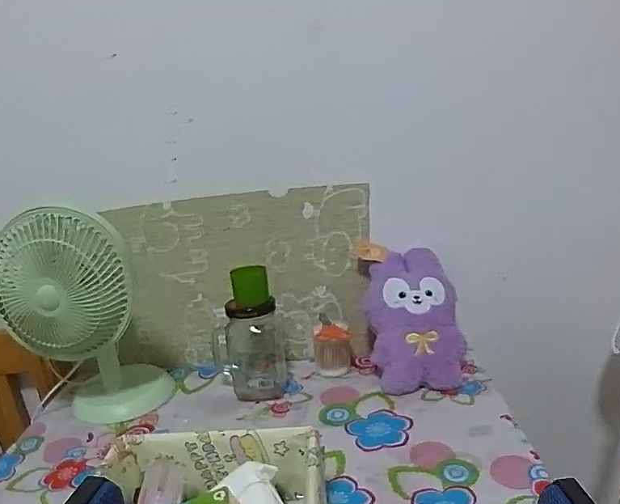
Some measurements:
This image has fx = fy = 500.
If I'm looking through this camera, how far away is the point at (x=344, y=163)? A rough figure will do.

77 cm.

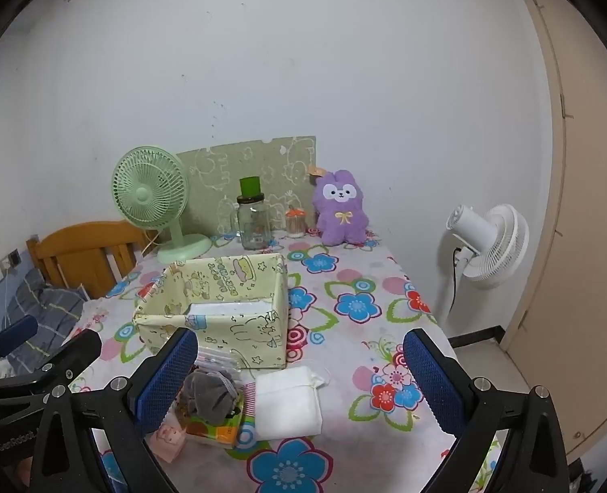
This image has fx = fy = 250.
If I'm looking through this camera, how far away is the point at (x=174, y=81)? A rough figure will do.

57 cm.

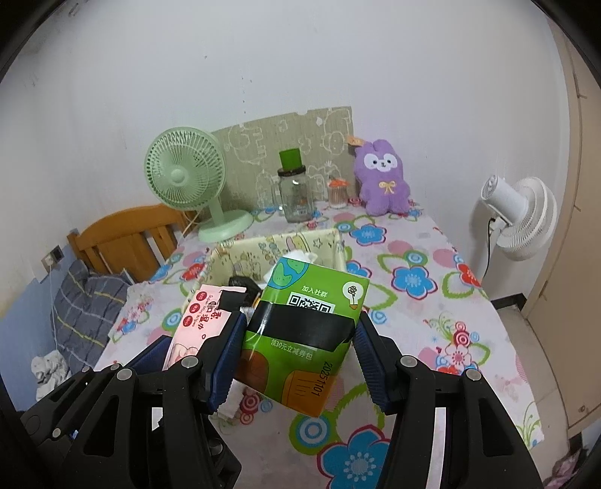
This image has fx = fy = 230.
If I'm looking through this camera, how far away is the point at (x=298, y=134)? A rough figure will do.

61 cm.

